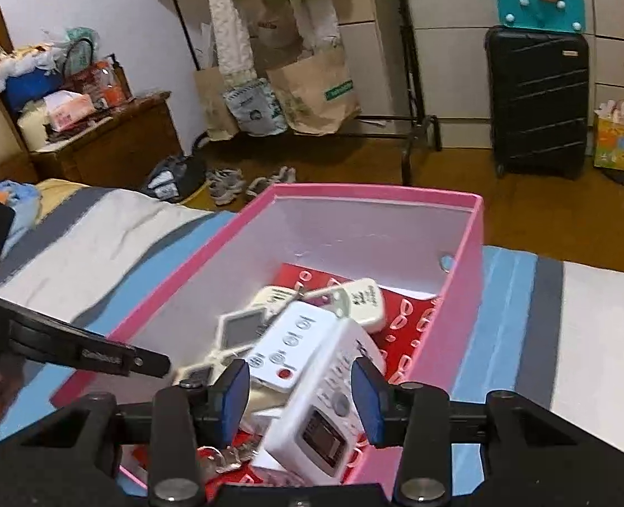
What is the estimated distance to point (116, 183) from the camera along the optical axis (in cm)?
112.9

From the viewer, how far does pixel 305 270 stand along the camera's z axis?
0.418m

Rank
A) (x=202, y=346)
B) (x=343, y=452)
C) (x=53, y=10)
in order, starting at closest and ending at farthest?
(x=343, y=452) → (x=202, y=346) → (x=53, y=10)

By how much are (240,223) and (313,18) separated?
4.541 feet

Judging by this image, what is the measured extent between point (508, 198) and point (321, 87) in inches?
29.95

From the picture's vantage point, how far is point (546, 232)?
1081 millimetres

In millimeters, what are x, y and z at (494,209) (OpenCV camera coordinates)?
(574, -143, 1218)

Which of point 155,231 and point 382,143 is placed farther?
point 382,143

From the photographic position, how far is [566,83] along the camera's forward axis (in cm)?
107.9

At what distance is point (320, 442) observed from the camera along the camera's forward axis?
23.3 cm

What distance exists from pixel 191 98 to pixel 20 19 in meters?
0.856

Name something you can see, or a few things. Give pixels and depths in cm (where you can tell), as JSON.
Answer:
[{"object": "wooden bedside table", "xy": [108, 145], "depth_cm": 108.2}, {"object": "box", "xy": [464, 290]}, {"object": "black suitcase", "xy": [536, 103], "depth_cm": 116.7}, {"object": "white remote", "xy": [287, 349], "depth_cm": 28.0}]

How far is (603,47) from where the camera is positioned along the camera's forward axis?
1.092m

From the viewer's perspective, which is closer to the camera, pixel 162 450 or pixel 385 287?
pixel 162 450

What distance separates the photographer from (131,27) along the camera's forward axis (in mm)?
1377

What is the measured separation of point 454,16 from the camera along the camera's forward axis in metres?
1.252

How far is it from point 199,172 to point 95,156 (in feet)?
1.030

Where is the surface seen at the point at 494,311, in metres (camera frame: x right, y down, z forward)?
(0.163, 0.050, 0.344)
